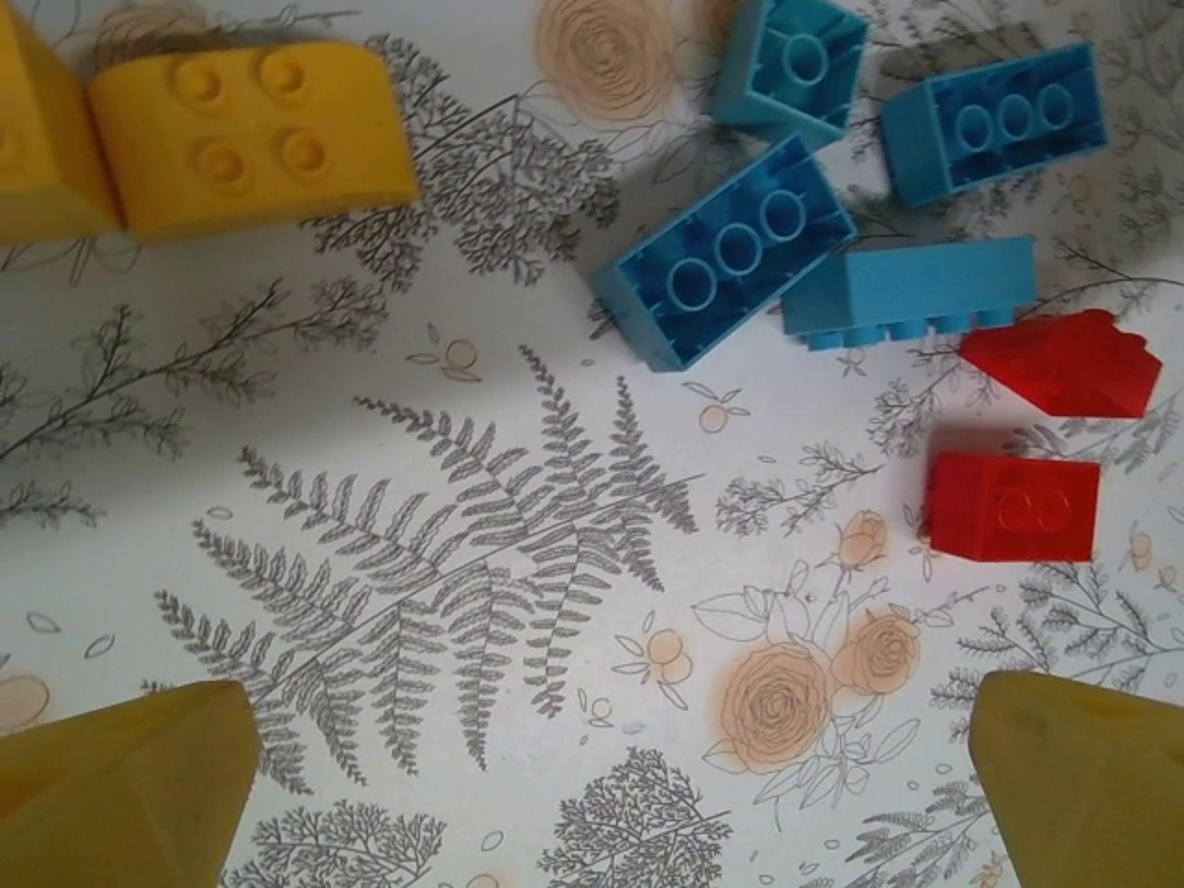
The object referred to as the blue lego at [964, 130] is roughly 7cm long.
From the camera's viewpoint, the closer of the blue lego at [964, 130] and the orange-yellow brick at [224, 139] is the orange-yellow brick.
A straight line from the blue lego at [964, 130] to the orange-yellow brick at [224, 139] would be 20cm long.
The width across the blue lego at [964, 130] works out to 3cm.
